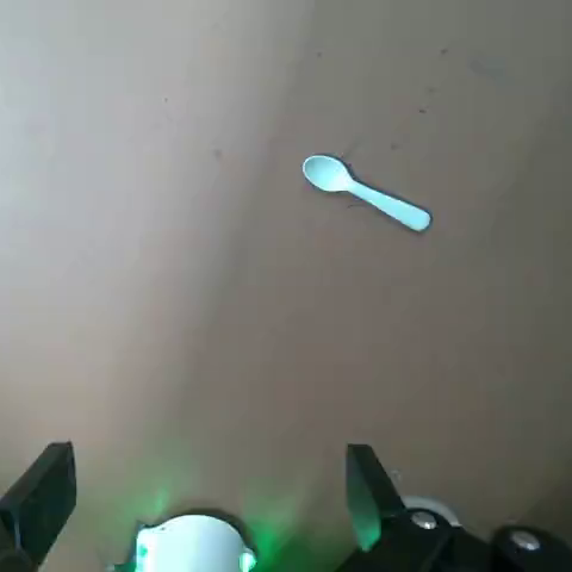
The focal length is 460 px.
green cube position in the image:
not in this picture
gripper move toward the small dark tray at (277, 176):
not in the image
